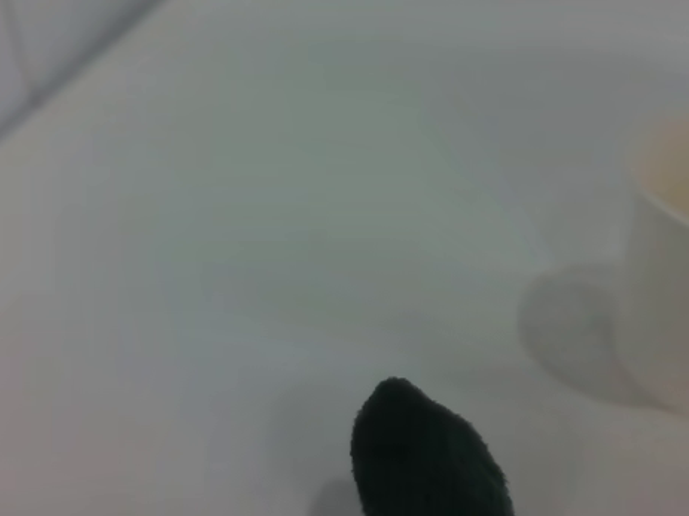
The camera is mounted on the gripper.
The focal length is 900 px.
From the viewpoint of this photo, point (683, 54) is 47.1cm away.
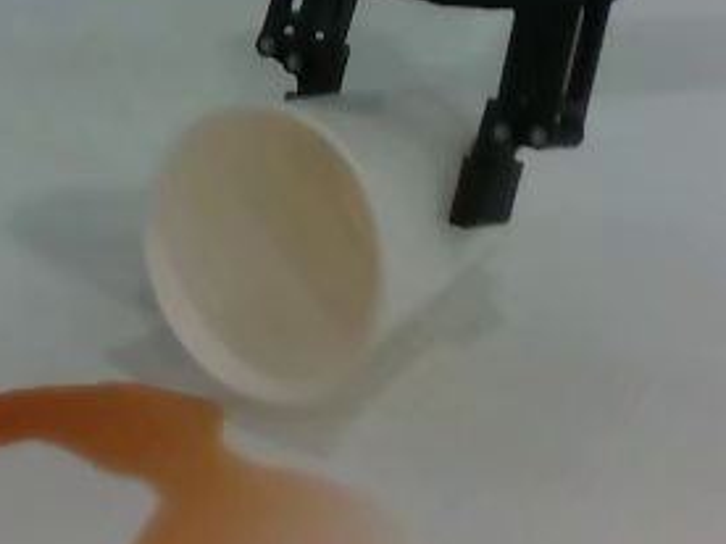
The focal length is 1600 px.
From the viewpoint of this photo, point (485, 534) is 37.2cm away.
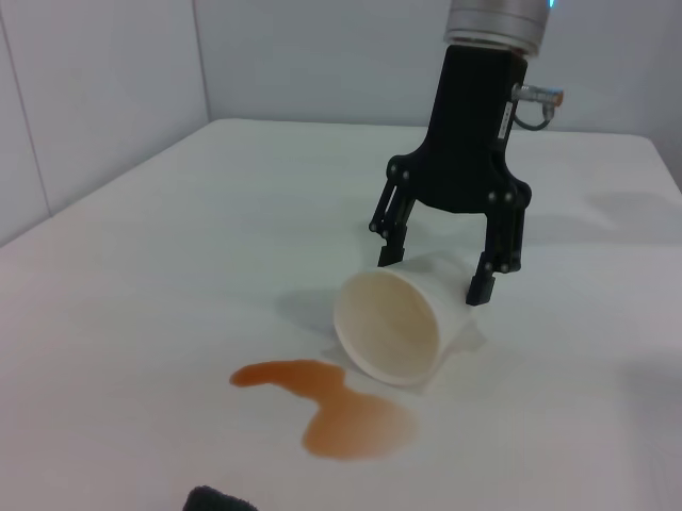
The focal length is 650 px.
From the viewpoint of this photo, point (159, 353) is 42.3cm away.
